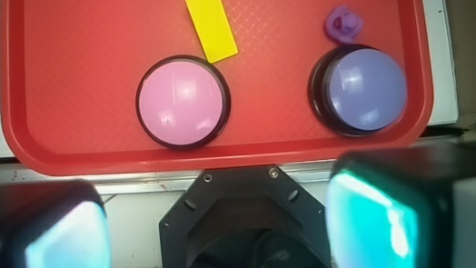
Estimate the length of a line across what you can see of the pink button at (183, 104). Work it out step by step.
Real size ≈ 8.1 cm
Opposite edges: (183, 55), (183, 148)
Size in the image = 148 - 55 = 93 px
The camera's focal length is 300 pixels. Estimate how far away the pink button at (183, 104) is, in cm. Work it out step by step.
Depth = focal length * real size / size in the image = 300 * 8.1 / 93 = 26.1 cm
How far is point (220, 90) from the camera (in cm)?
26.1
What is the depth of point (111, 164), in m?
0.28
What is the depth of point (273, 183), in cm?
27.0
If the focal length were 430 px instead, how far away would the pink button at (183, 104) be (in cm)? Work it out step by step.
Depth = focal length * real size / size in the image = 430 * 8.1 / 93 = 37.5 cm
